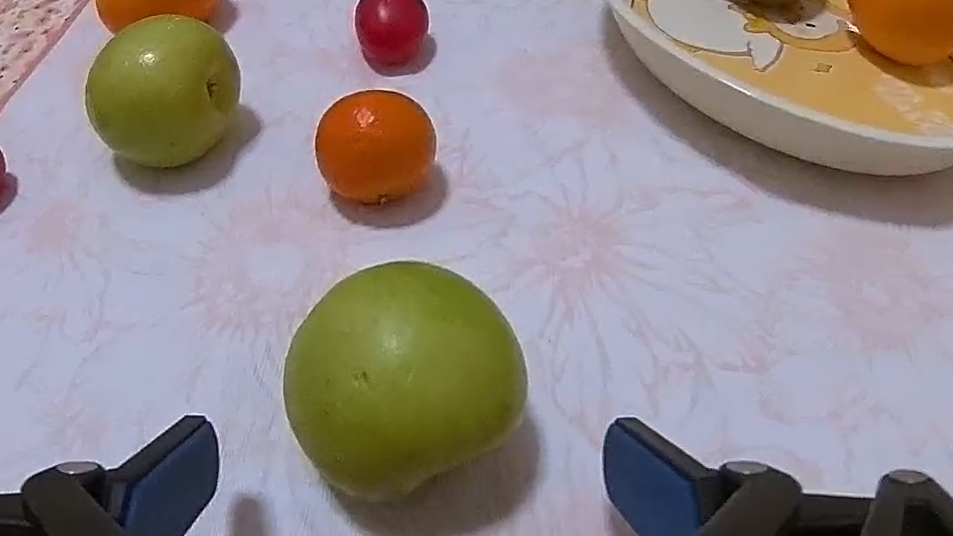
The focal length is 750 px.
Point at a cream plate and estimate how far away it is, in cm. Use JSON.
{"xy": [792, 81], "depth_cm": 26.6}
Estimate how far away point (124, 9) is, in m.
0.295
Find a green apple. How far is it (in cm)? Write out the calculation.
Location: (404, 369)
Edge pixels: (293, 429), (505, 318)
Apparent span = sqrt((505 - 293)**2 + (429 - 318)**2) = 239 px
True span ~ 5.0 cm
Distance from the camera = focal length * true span / apparent span = 750 * 5.0 / 239 = 15.7 cm
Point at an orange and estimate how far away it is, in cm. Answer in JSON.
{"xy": [908, 0], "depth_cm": 24.6}
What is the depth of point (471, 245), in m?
0.224
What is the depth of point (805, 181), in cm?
23.4
